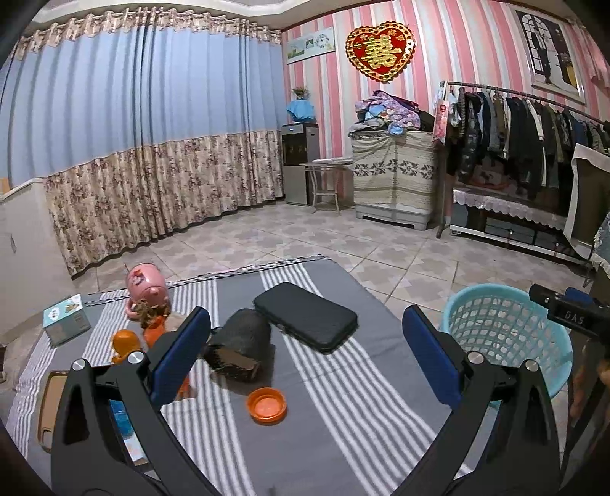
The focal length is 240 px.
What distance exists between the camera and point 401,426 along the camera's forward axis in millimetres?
163

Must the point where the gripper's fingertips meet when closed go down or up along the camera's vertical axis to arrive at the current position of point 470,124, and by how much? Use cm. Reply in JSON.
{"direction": "up", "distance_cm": 92.6}

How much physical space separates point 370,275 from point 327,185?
1.668 m

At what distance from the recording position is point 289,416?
0.629 ft

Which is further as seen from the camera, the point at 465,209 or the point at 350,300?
the point at 465,209

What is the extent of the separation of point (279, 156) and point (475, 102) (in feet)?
7.912

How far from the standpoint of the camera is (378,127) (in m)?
1.821

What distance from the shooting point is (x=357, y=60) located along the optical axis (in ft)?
6.726

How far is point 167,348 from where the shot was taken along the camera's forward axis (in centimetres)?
7.0

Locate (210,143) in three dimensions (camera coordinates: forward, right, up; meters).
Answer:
(2.269, -1.033, 1.082)

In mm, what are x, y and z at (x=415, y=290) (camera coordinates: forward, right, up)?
(1148, 592, -257)

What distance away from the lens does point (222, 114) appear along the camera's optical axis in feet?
7.435

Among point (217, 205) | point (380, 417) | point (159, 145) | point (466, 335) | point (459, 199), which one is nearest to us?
point (380, 417)

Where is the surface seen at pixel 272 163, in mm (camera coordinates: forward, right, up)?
(2920, -426, 1027)

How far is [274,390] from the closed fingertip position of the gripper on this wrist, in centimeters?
15.1

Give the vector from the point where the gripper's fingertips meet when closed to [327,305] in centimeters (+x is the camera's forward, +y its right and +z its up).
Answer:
(21.2, 3.4, -5.8)

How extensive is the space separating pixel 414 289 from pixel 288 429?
1.153 meters

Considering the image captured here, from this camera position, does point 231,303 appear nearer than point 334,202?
Yes

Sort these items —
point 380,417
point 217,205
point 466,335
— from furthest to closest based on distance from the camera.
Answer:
point 217,205 → point 466,335 → point 380,417

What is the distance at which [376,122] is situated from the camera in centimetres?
181.9

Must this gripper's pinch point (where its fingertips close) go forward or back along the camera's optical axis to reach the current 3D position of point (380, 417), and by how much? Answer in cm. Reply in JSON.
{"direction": "forward", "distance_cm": 4.9}

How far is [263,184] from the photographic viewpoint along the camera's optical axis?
292.3 centimetres

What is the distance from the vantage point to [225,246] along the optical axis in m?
1.867

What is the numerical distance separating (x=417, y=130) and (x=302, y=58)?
75.95 inches

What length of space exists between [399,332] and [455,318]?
4.73 inches

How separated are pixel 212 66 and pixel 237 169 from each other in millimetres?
1322

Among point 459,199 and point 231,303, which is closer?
point 231,303
